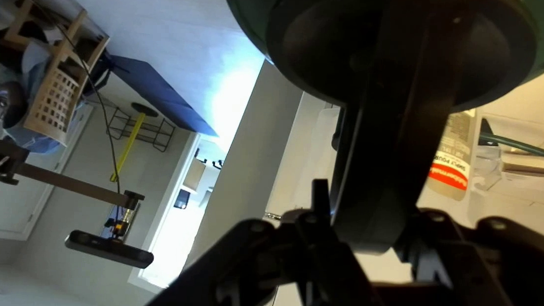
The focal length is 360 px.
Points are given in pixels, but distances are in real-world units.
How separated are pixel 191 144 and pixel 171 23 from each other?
303.0 cm

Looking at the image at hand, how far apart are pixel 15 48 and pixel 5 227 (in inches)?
123.75

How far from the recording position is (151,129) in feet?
18.091

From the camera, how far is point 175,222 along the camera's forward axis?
211.42 inches

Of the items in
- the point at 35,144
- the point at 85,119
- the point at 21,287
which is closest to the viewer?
the point at 35,144

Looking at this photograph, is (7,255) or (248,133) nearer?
(248,133)

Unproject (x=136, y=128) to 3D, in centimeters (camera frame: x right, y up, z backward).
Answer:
(-193.8, 35.0, -532.5)

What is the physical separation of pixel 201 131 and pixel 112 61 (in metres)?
1.574

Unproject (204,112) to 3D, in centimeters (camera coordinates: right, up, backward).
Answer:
(-76.6, 45.5, -415.4)

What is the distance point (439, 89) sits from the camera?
98 millimetres

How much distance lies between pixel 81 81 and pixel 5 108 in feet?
1.828

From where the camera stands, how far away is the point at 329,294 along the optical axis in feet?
0.272

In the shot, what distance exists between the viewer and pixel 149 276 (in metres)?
4.756

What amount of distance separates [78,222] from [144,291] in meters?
1.428

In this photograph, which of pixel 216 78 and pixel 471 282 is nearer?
pixel 471 282

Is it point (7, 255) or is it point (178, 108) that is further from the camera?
point (7, 255)

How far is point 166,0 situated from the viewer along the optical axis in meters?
2.248

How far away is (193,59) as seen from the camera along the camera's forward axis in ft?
9.609

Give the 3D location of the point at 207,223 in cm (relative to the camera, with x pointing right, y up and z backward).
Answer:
(-28.5, -31.6, -162.2)

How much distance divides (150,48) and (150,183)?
107.48 inches

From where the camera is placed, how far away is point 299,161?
36.86 inches

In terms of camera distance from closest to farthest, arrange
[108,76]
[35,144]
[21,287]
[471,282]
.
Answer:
[471,282]
[35,144]
[108,76]
[21,287]

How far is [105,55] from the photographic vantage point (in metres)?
3.507
